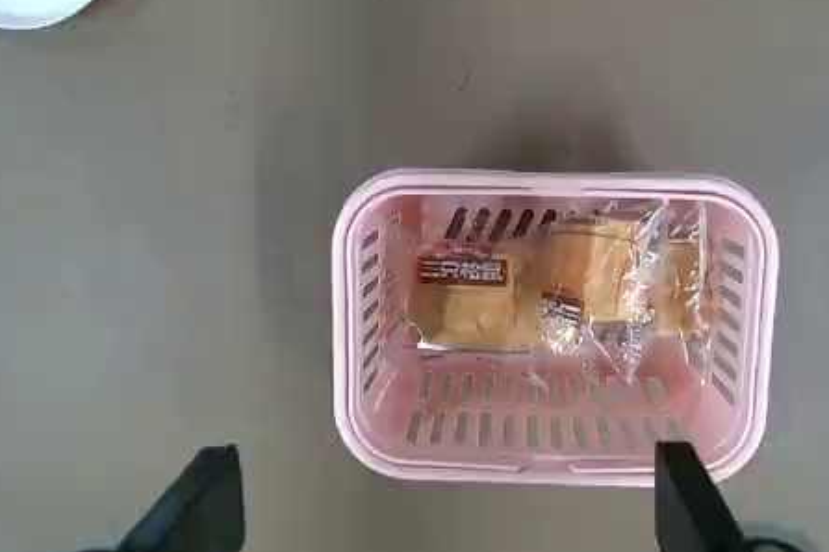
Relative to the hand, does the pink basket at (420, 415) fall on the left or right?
Left
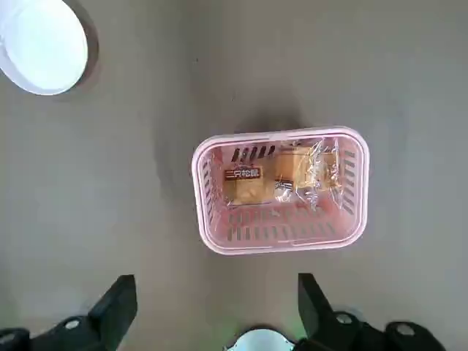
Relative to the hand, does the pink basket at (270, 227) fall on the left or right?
Right
